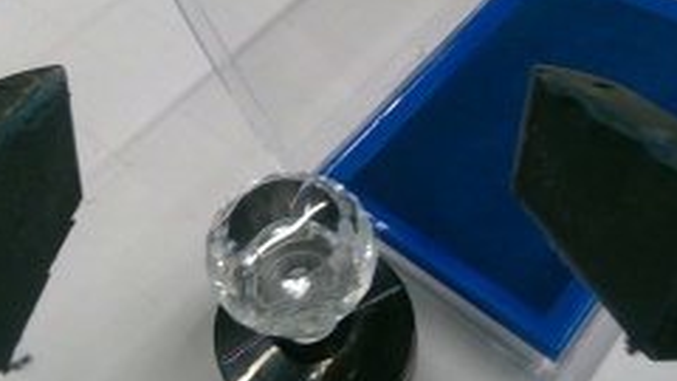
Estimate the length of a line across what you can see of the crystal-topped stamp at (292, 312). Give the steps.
Real size ≈ 5.0 cm
Edge pixels: (216, 321), (406, 299)
Size in the image = √((406 − 216)² + (321 − 299)²) = 191 px
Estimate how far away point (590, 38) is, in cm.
20.6
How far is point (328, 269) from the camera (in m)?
0.122
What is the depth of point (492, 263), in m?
0.167
